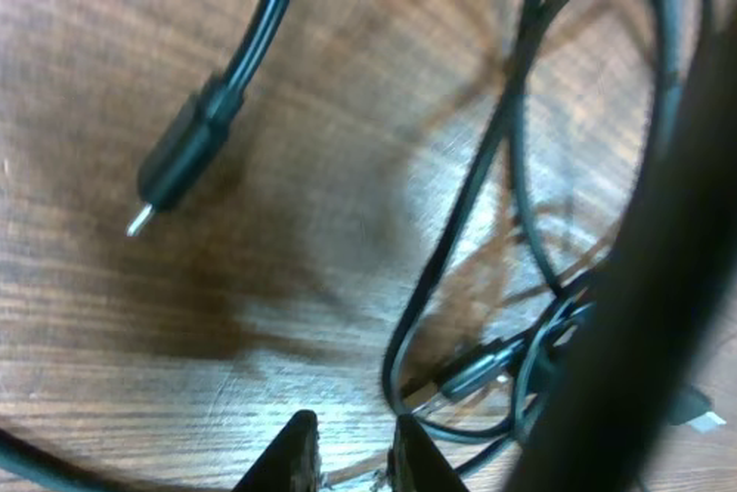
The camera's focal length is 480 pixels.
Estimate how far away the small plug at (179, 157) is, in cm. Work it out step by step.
Physical span ≈ 3.0 cm
Opposite edges: (127, 232), (229, 87)
Apparent span = √((229 − 127)² + (232 − 87)²) = 177 px
Distance = focal length × physical span / apparent span = 480 × 3.0 / 177 = 8.1 cm
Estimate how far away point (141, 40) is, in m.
0.071
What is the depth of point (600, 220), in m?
0.154
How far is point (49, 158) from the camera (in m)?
0.071
